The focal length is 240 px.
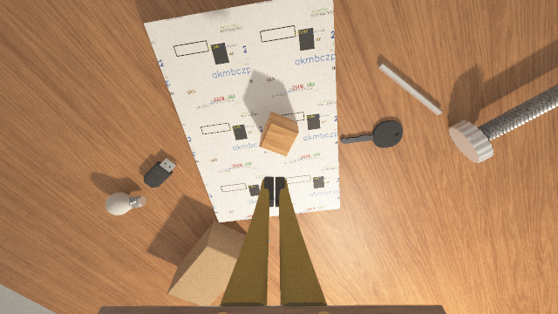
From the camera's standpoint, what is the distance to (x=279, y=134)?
194mm

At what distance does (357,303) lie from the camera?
0.379m

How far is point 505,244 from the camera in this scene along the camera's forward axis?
1.025 ft

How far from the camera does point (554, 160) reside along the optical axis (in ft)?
0.816

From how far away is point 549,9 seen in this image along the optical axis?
0.182 meters

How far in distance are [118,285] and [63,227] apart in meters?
0.121

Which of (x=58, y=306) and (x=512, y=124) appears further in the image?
(x=58, y=306)

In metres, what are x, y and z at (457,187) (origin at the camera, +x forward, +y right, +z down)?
(0.266, 0.195, 0.034)

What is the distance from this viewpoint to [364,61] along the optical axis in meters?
0.200

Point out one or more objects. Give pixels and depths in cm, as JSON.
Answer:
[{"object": "block", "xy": [279, 134], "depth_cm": 19.4}, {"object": "book", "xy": [241, 92], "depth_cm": 20.2}, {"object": "bulb", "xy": [123, 202], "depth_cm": 25.1}, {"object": "key", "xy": [380, 135], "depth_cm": 23.1}, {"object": "bolt", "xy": [500, 125], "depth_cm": 20.4}, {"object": "plug", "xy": [159, 173], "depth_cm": 24.5}]

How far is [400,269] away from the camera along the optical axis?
0.337 meters

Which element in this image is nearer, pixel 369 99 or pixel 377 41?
pixel 377 41

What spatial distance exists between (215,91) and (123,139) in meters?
0.110

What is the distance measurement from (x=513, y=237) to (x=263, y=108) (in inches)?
13.93

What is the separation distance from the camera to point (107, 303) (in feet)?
1.231

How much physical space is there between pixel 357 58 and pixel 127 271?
387 millimetres

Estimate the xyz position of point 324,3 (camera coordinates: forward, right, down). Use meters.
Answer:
(0.171, 0.032, -0.108)

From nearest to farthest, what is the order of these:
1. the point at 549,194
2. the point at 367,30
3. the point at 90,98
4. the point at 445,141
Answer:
the point at 367,30 < the point at 90,98 < the point at 445,141 < the point at 549,194
